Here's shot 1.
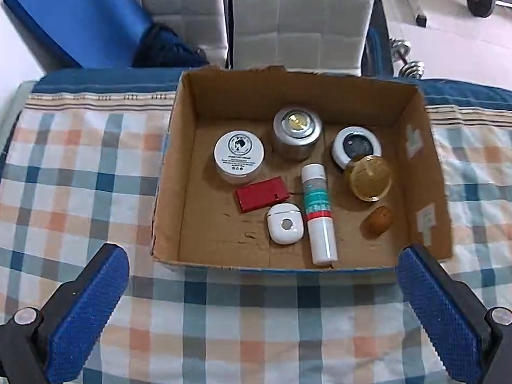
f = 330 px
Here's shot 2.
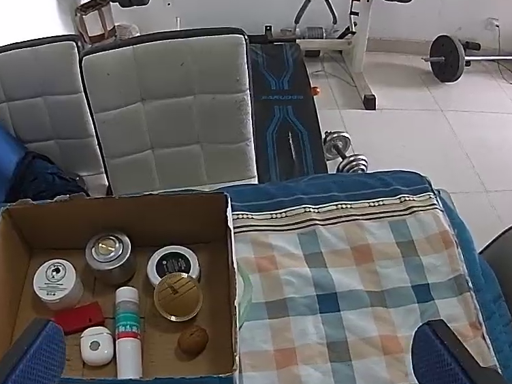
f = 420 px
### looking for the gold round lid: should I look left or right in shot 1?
right

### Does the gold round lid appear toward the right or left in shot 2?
left

